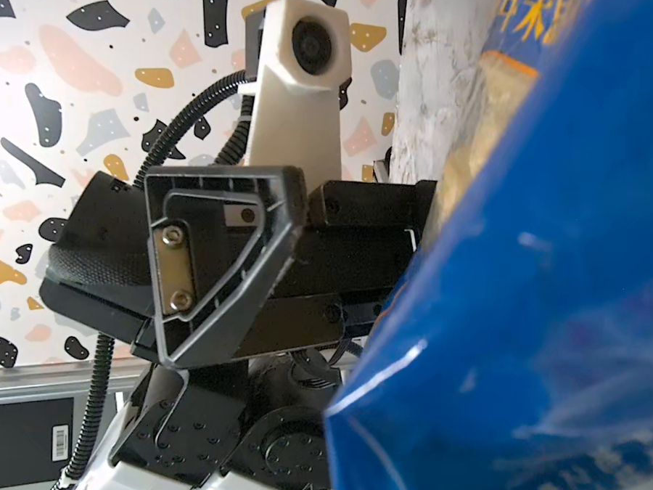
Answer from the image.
Where along the depth axis is the surface at x=245, y=425, counting from the camera, in millimetres? Just the number.
Answer: 305
Is the surface at x=128, y=223 farther from the camera than the surface at x=526, y=10, or is it the other way around?
Answer: surface at x=128, y=223
Measured from the camera, is the surface at x=430, y=38 farther than the surface at x=117, y=201? Reply YES or NO.
Answer: YES
